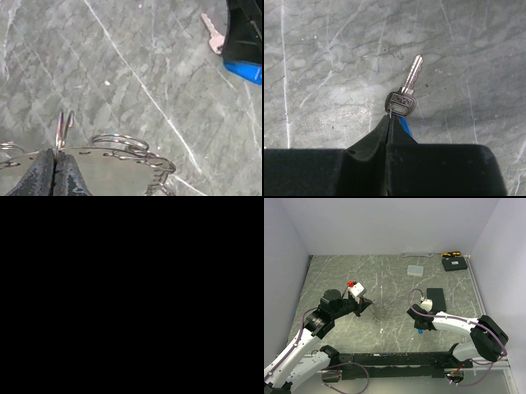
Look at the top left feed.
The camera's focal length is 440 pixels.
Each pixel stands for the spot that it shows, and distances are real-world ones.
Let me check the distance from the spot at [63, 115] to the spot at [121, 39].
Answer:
~106 mm
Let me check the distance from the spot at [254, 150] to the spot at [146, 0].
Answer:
~189 mm
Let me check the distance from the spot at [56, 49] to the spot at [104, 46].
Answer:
~49 mm
